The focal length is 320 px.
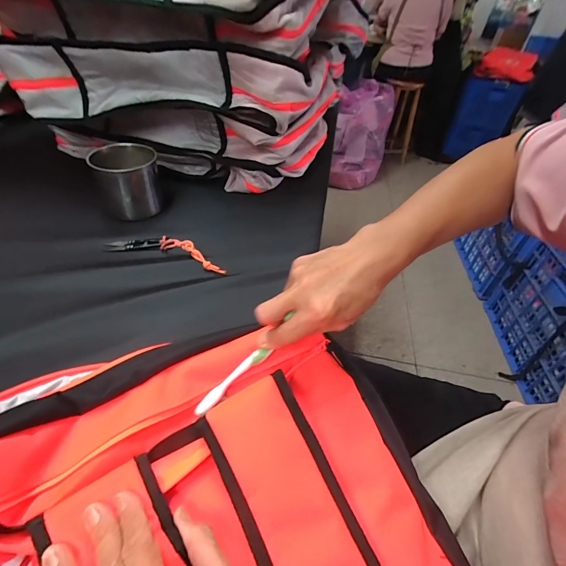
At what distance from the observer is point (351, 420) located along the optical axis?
307 millimetres

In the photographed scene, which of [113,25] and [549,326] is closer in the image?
[113,25]

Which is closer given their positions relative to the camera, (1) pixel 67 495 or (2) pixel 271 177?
(1) pixel 67 495

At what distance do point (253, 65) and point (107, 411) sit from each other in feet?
1.557

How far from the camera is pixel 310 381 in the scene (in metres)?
0.319

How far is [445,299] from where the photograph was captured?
1532 millimetres

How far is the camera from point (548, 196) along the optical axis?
291mm

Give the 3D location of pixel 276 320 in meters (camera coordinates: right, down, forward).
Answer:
(-0.006, 0.033, 0.282)

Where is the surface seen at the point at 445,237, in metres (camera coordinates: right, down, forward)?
(0.163, -0.046, 0.324)

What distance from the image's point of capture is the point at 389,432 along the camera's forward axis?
1.043 ft

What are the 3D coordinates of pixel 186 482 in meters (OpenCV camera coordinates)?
(-0.081, 0.167, 0.270)

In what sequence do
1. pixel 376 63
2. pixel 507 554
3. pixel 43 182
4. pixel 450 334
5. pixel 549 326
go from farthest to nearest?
pixel 376 63 → pixel 450 334 → pixel 549 326 → pixel 43 182 → pixel 507 554

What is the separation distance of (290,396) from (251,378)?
5.4 centimetres

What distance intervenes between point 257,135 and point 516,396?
1.327 metres

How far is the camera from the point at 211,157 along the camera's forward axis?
59.7cm

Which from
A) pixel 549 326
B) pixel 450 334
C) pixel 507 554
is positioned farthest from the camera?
pixel 450 334

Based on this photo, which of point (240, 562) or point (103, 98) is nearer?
point (240, 562)

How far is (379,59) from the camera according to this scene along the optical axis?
93.49 inches

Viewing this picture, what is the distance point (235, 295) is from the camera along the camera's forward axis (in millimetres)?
451

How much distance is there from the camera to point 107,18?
490 mm

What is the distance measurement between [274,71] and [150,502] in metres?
0.521

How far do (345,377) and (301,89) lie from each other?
422 millimetres

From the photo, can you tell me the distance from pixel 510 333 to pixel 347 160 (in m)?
1.462
